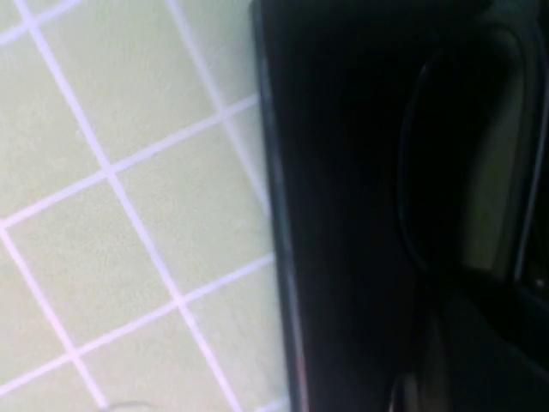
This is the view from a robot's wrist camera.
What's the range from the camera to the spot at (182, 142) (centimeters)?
15.7 cm.
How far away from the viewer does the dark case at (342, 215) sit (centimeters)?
13.3 cm.
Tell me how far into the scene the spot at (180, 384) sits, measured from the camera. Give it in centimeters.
17.1 cm.
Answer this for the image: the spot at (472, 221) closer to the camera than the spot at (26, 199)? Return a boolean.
True
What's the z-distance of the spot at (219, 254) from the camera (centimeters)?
16.4 cm.
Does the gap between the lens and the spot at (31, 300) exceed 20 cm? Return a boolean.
False
